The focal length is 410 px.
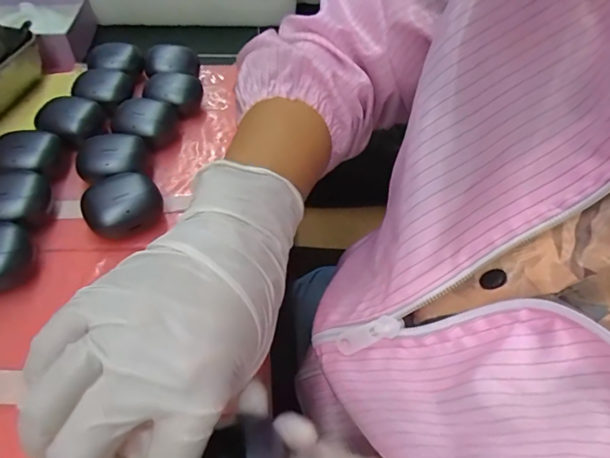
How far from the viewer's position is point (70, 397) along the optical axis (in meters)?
0.136

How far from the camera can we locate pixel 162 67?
1.368 feet

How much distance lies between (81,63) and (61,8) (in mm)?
98

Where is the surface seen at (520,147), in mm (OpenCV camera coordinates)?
(93, -35, 184)

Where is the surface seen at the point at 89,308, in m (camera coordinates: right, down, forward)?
(-0.085, 0.031, 0.156)

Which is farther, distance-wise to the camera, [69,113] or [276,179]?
[69,113]

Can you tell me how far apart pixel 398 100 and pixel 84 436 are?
0.273 metres

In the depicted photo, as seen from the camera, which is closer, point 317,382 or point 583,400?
point 583,400

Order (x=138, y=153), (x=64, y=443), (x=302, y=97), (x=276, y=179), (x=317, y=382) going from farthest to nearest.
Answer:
(x=138, y=153), (x=317, y=382), (x=302, y=97), (x=276, y=179), (x=64, y=443)

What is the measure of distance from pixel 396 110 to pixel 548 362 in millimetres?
215

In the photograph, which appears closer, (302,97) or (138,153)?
(302,97)

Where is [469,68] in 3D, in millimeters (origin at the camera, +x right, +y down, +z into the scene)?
(69, -68, 177)

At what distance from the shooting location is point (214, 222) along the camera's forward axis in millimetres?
192

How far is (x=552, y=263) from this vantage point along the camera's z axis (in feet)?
0.559

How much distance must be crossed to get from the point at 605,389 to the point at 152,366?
0.150 metres

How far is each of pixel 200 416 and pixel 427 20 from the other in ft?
0.777

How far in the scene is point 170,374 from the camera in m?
0.144

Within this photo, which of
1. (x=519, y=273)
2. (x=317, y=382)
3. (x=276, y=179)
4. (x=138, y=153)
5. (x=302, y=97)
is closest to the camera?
(x=519, y=273)

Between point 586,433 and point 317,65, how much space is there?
0.215 metres

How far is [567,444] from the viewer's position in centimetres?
12.6

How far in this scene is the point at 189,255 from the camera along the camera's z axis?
17.7 cm

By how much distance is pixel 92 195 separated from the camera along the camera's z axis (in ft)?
0.971

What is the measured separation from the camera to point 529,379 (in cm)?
15.0
